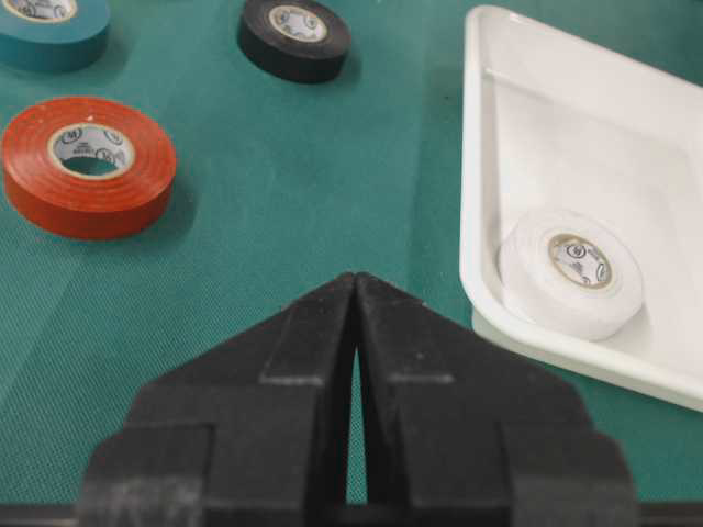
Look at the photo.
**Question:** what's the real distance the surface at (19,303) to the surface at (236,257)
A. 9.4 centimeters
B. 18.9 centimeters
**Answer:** A

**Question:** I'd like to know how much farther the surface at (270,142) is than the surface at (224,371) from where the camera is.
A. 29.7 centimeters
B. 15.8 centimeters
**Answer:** A

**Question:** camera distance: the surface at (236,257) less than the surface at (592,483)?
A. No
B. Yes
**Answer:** A

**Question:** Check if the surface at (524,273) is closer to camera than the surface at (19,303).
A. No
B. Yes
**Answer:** A

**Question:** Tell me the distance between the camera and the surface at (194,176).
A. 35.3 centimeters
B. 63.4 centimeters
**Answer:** A

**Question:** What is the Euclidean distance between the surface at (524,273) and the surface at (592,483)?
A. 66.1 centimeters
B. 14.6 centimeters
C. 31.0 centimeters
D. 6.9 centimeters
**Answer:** C

